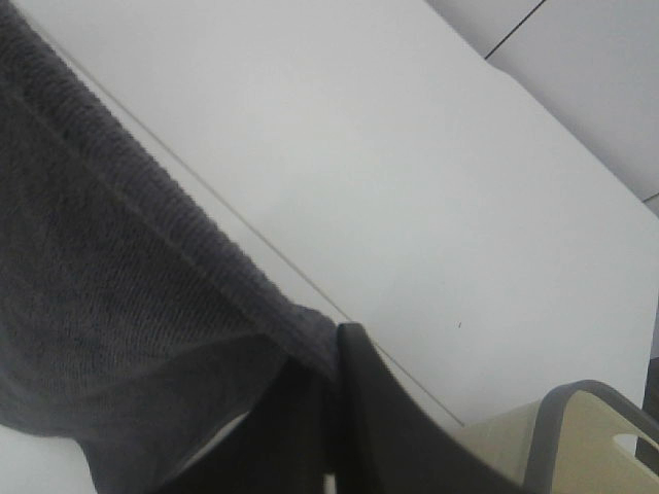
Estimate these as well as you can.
how far away is the point at 234,78 from the point at 495,343 The actual distance between the point at 495,343 and the point at 234,78 is close to 40.9 cm.
Camera-to-point at 495,343 range? The point at 495,343 appears at a camera distance of 57.6 cm.
What's the distance from my viewpoint to the point at 513,55? The photo places the point at 513,55 at a depth of 73.5 cm.
